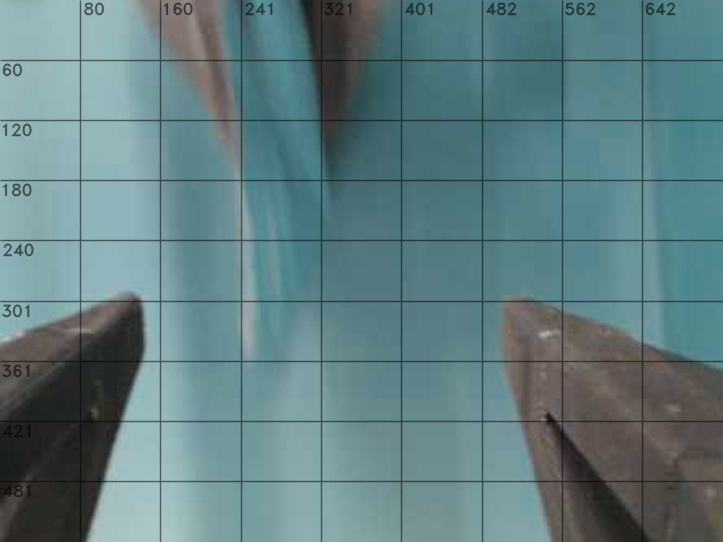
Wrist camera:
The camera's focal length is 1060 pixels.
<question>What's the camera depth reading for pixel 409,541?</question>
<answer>~408mm</answer>
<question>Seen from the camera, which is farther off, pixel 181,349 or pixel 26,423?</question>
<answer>Pixel 181,349</answer>
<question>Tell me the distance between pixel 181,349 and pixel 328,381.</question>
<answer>~57mm</answer>
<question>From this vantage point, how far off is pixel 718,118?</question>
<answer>~408mm</answer>
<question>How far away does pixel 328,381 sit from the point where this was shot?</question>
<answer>~403mm</answer>
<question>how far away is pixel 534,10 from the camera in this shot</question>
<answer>~398mm</answer>
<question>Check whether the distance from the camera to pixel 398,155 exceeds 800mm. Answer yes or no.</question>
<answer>No</answer>
